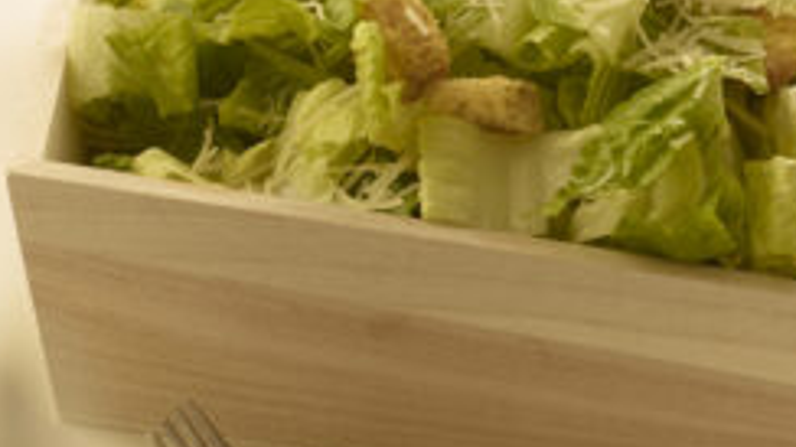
Looking through the camera, the crouton seen at <490, 102> is about 75.2 centimetres away.
From the viewpoint of this photo, the light wood box seen at <588, 357> is 74.8 centimetres away.
From the look of it, pixel <673, 119> is 74.3 centimetres from the camera.
A string stretched from the crouton seen at <490, 102> to the light wood box seen at <588, 357> would measure 5.8 centimetres.
Pixel <614, 249> appears at a camera distance of 74.7 centimetres.
